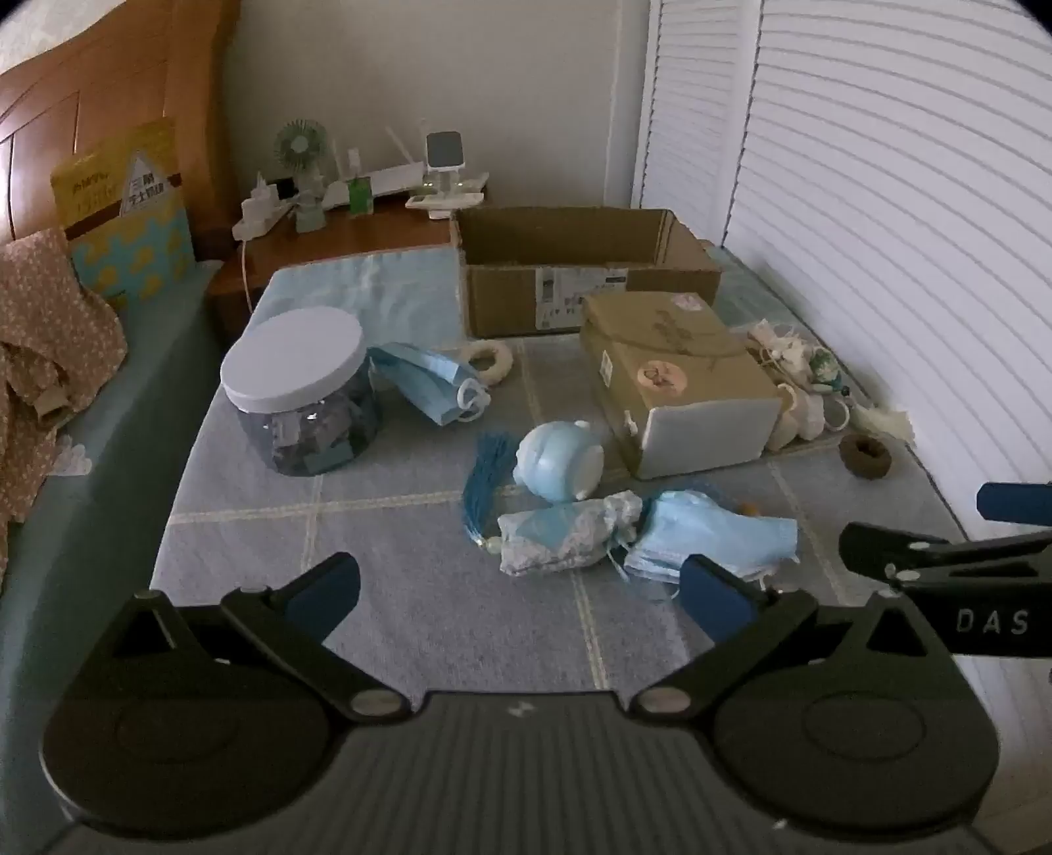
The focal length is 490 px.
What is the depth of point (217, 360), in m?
0.688
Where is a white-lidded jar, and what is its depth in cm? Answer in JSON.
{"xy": [302, 389], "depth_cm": 25.3}
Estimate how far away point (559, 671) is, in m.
0.214
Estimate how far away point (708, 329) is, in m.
0.314
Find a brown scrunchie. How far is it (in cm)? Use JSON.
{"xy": [864, 453], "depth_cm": 28.7}
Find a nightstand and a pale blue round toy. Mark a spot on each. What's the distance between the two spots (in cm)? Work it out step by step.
Nightstand: pixel (341, 236), depth ≈ 72.0 cm
Pale blue round toy: pixel (559, 460), depth ≈ 25.5 cm
Difference across the image ≈ 47.1 cm
Depth difference = 72.0 − 25.5 = 46.5 cm
Total distance = √(difference across the image² + depth difference²) = √(47.1² + 46.5²) = 66.2 cm
